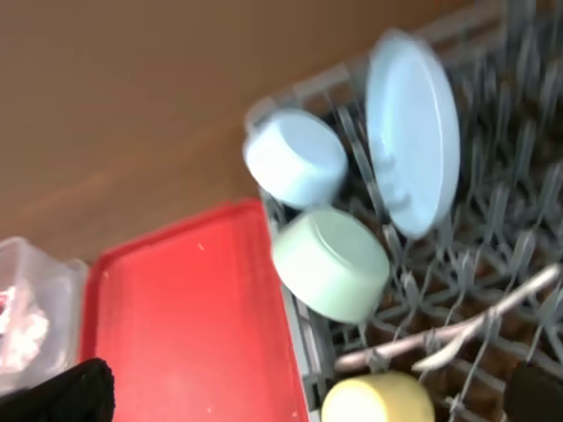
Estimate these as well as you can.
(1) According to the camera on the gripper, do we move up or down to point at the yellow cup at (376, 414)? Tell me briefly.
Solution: Go down.
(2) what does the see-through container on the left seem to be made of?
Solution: clear plastic
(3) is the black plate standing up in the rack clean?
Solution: the plate is light blue, not black
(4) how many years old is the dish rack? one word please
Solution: unknown
